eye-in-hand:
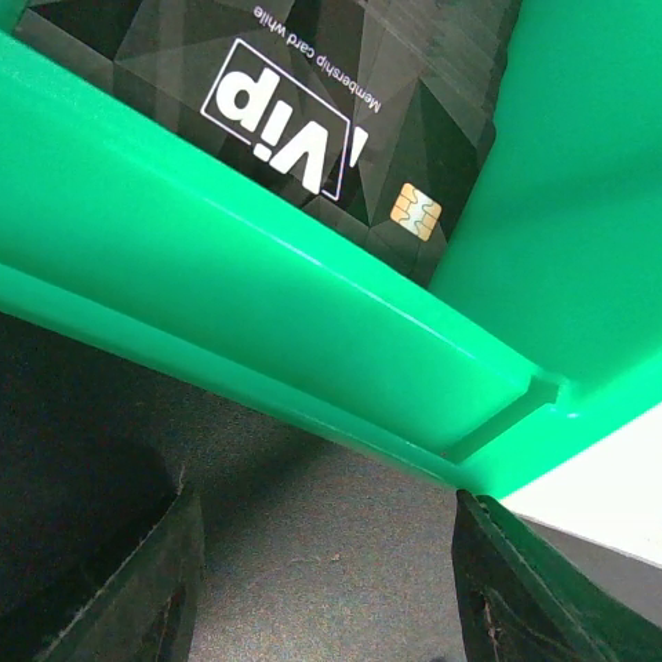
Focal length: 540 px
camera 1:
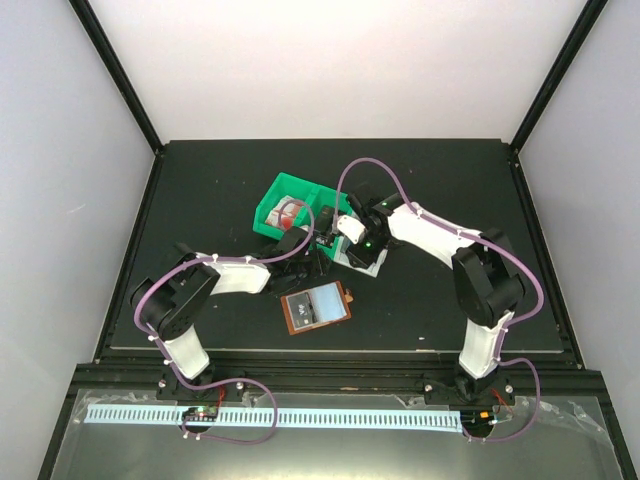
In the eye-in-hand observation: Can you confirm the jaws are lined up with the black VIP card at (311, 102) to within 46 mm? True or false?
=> False
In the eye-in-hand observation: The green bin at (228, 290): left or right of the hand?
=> left
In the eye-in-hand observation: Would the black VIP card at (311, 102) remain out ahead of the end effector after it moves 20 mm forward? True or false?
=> True
